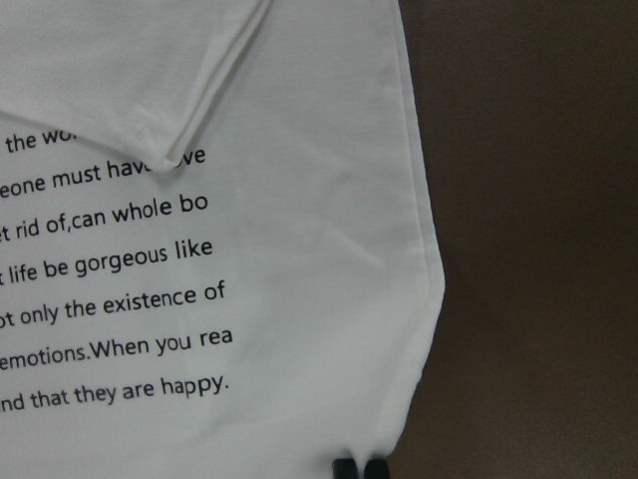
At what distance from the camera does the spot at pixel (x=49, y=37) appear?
23.6 centimetres
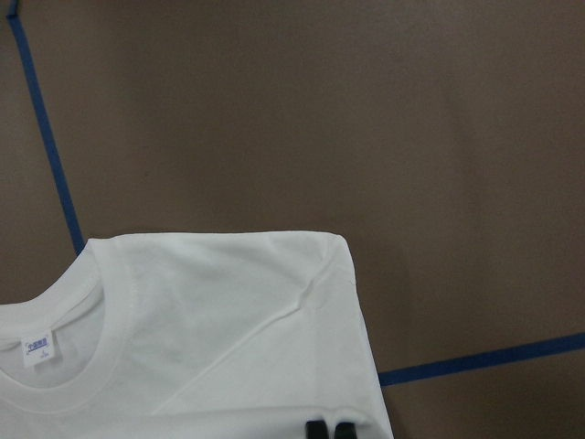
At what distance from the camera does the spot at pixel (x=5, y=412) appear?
36.1 centimetres
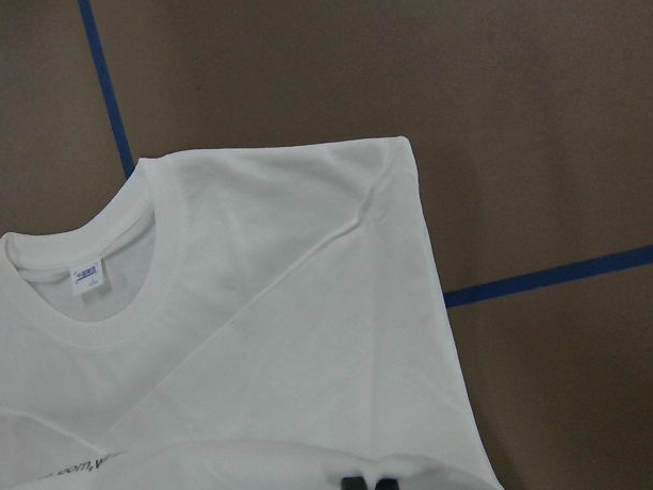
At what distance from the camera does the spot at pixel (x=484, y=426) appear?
31.2 centimetres
